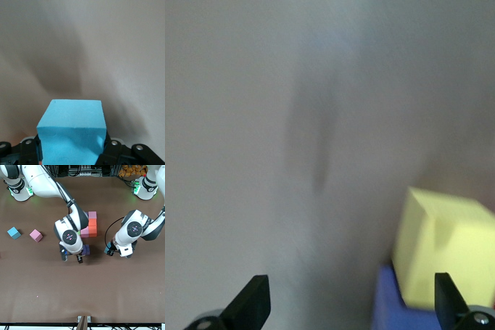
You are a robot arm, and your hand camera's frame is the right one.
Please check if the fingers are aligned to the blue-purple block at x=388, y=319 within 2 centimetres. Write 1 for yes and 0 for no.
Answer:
0
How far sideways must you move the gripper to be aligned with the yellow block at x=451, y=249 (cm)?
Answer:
6.0 centimetres right.
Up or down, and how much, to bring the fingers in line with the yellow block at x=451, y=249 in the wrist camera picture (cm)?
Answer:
1.4 centimetres up.
